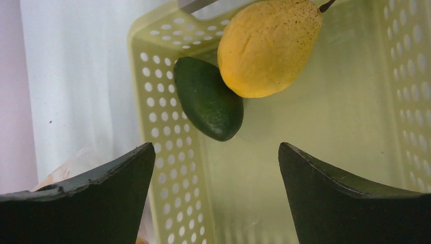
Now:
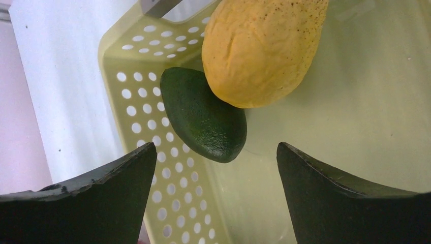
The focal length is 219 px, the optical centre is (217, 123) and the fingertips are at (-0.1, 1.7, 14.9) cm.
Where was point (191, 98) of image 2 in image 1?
[203, 82]
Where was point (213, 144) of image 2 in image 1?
[216, 122]
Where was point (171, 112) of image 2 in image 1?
[183, 92]
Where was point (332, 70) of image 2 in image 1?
[317, 77]
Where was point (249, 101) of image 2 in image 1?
[251, 91]
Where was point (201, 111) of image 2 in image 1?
[211, 94]
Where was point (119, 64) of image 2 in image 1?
[144, 45]
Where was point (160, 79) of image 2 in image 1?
[175, 64]
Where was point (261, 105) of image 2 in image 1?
[259, 96]
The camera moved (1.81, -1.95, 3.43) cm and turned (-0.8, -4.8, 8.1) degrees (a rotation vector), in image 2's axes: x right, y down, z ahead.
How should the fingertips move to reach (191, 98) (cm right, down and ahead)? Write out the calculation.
Match in image 1: (203, 82)
Lens distortion: small
Without the rotation = (203, 82) rotated by (0.8, 4.8, -8.1) degrees = (215, 80)
Shift in x = 215 - 191 = 24 px
Pixels from centre = 215 - 217 = -2 px
Depth = (focal length * move right - pixels from centre * move ahead) / shift = (219 * 1.81 - (-2) * 3.43) / 24 = (396.39 - (-6.86)) / 24 = 403.25 / 24 = 16.8 cm
Right of the camera = (x - centre x) * depth / focal length = (191 - 217) * 16.8 / 219 = -2.0 cm
Down from the camera = (y - centre y) * depth / focal length = (98 - 123) * 16.8 / 219 = -1.9 cm
From the fingertips = (right, down, depth) - fingertips = (-2.0, -1.9, 16.8) - (-0.1, 1.7, 14.9) = (-1.9, -3.6, 1.9) cm
Is that point where the fingertips would close? no
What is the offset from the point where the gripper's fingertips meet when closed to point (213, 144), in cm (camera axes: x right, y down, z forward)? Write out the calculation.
Match in image 1: (216, 122)
Lens distortion: small
Without the rotation = (216, 122) rotated by (0.8, 4.8, -8.1) degrees = (234, 118)
Shift in y = 118 - 144 = -26 px
Pixels from centre = 118 - 123 = -5 px
Depth = (focal length * move down - pixels from centre * move ahead) / shift = (219 * (-1.95) - (-5) * 3.43) / (-26) = (-427.05 - (-17.15)) / (-26) = -409.9 / (-26) = 15.8 cm
Right of the camera = (x - centre x) * depth / focal length = (213 - 217) * 15.8 / 219 = -0.3 cm
Down from the camera = (y - centre y) * depth / focal length = (144 - 123) * 15.8 / 219 = 1.5 cm
From the fingertips = (right, down, depth) - fingertips = (-0.3, 1.5, 15.8) - (-0.1, 1.7, 14.9) = (-0.2, -0.2, 0.9) cm
Is that point where the fingertips would close? maybe
